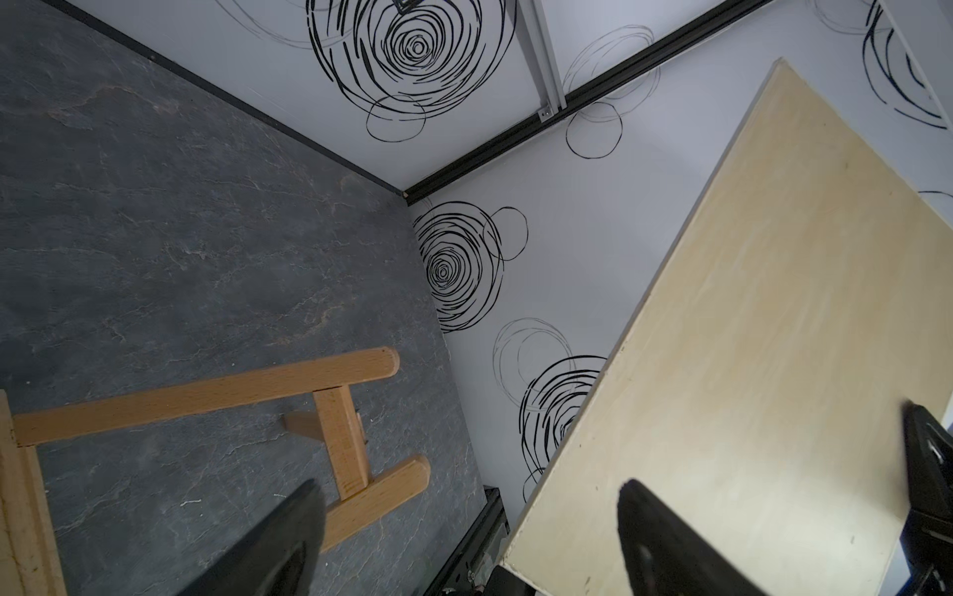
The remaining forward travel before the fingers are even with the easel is 6.7 centimeters.
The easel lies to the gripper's left.
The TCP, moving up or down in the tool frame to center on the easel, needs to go 9.8 centimeters down.
